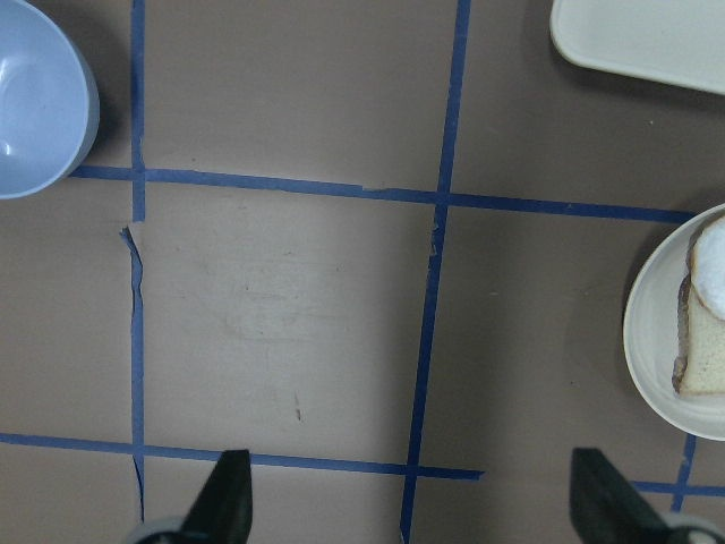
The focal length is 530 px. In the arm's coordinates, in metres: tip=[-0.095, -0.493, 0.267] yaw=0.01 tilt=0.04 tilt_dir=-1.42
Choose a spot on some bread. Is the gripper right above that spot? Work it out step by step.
Bread: at (698, 374)
Where the gripper would land: (381, 294)
Gap right in the image ≈ 0.256 m
Gap up in the image ≈ -0.070 m
Image right, in the arm's axes = (cos(yaw), sin(yaw)) = (cos(0.01), sin(0.01)) = (1.000, 0.010)
Image up, in the arm's axes = (-sin(yaw), cos(yaw)) = (-0.010, 1.000)
Move = gap right × image right + gap up × image up = 0.256 × (1.000, 0.010) + (-0.070) × (-0.010, 1.000) = (0.257, -0.067) m
New position = tip + move = (-0.095, -0.493) + (0.257, -0.067) = (0.162, -0.560) m
Distance to move = √(0.257² + (-0.067)²) = 0.266 m
Lined up (within 0.02 m)? 0.266 ≥ 0.02, so no
